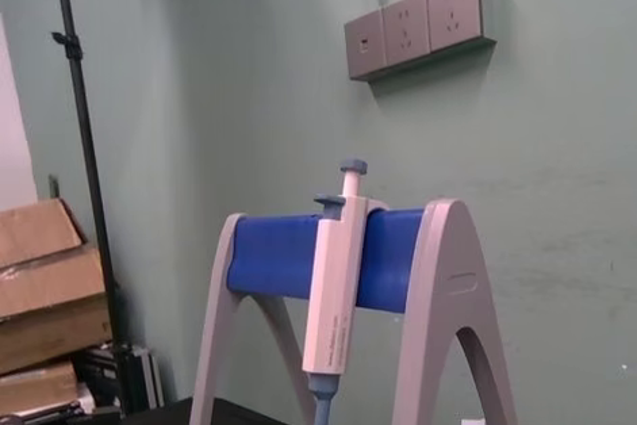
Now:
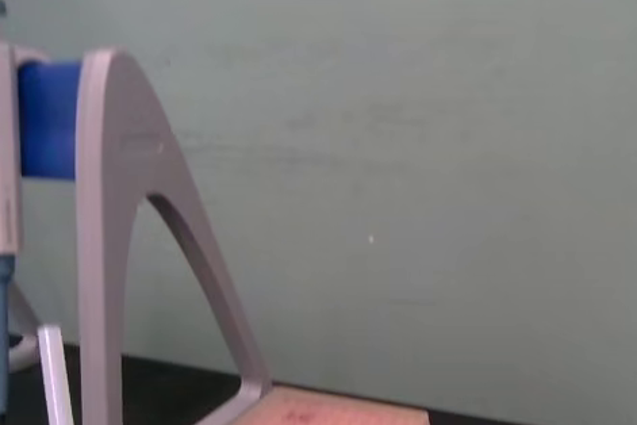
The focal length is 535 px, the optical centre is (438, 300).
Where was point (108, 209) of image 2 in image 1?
[430, 342]
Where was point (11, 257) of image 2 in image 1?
[337, 378]
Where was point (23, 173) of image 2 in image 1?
[356, 305]
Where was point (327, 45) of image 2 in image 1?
[592, 176]
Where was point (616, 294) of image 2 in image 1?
out of view
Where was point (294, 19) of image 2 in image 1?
[560, 154]
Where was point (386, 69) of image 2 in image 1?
out of view
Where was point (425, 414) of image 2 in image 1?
out of view
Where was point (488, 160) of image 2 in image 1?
out of view
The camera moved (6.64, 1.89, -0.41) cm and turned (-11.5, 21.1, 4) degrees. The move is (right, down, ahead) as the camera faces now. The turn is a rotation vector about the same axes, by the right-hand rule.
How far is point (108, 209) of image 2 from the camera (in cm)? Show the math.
Match in image 1: (430, 342)
Lens distortion: small
With the camera's turn undone = (430, 342) rotated by (11.5, -21.1, -4) degrees = (221, 240)
Parallax in x = 221 - 108 = 113 px
Pixels from centre = 221 - 438 = -217 px
Depth = (focal length * move right - pixels from centre * move ahead) / parallax = (535 * 6.64 - (-217) * (-0.41)) / 113 = (3552.4 - 88.97) / 113 = 3463.43 / 113 = 30.6 cm
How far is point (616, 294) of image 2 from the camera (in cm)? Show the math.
Match in image 1: out of view, so can't triangulate
Estimated depth: about 64.1 cm
